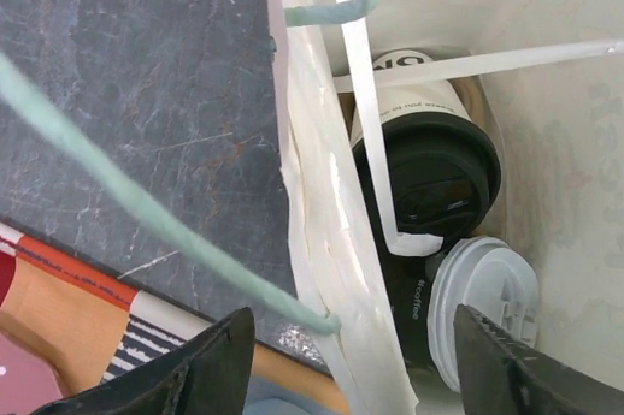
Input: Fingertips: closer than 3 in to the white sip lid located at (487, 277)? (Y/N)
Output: N
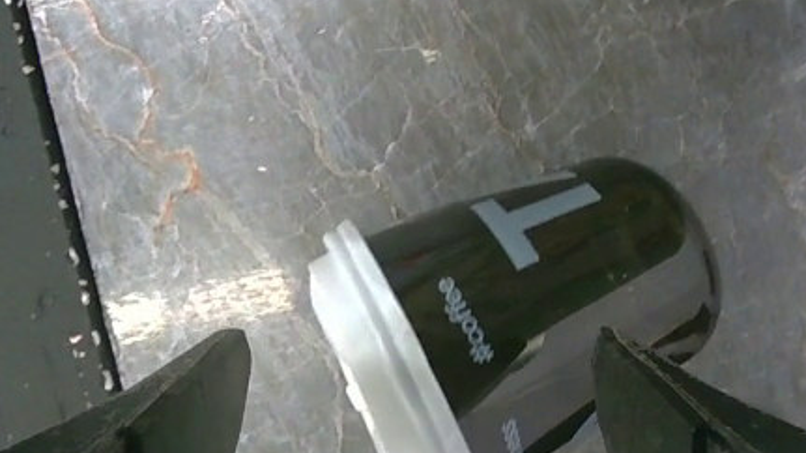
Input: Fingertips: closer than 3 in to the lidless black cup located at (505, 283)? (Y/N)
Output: Y
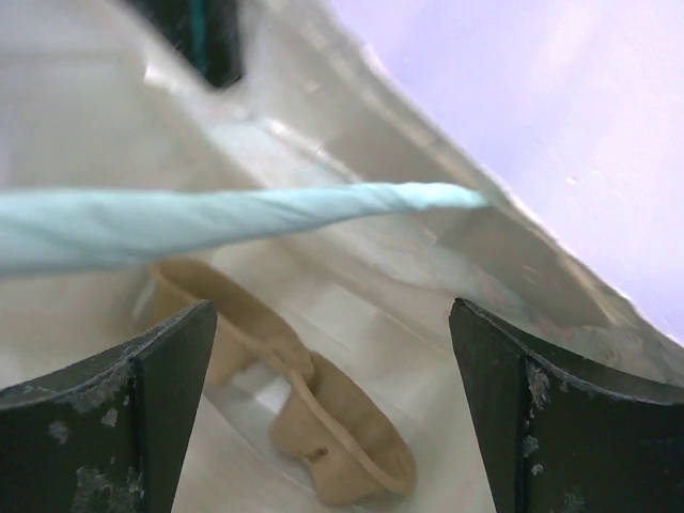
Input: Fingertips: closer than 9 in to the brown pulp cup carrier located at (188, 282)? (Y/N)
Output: Y
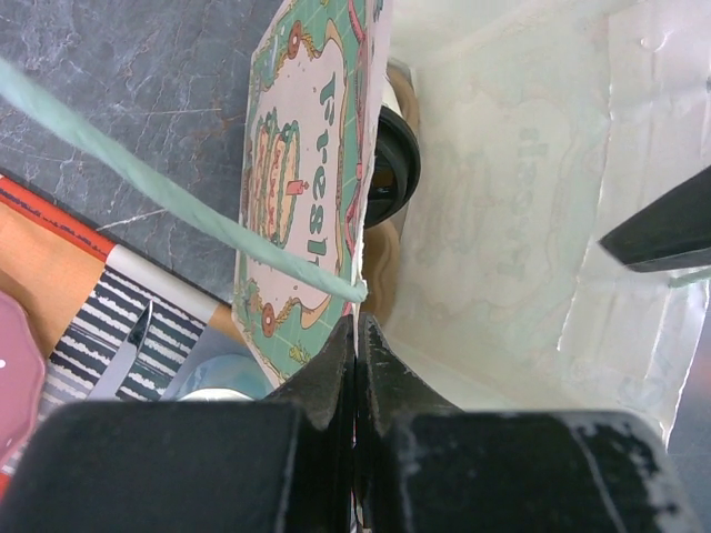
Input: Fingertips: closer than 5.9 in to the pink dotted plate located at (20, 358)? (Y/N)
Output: N
